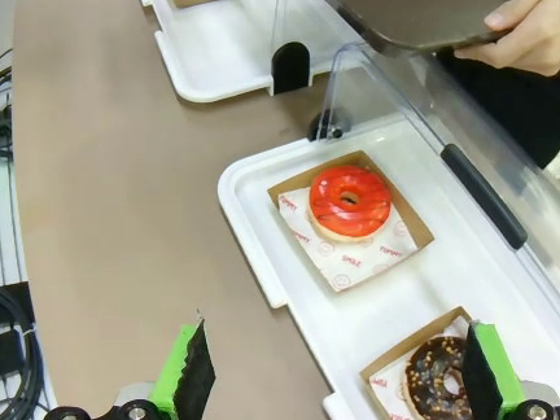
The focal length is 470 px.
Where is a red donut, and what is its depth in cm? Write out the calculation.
Location: (350, 200)
Edges: (310, 203), (390, 203)
Apparent span = 390 - 310 = 80 px
Physical span ~ 8.7 cm
Distance from the camera = focal length * physical span / apparent span = 470 * 8.7 / 80 = 51.1 cm
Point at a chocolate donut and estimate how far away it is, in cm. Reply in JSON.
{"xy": [437, 359], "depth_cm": 41.5}
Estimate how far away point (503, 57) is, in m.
0.364
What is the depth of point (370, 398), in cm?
41.4
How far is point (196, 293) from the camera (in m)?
0.464
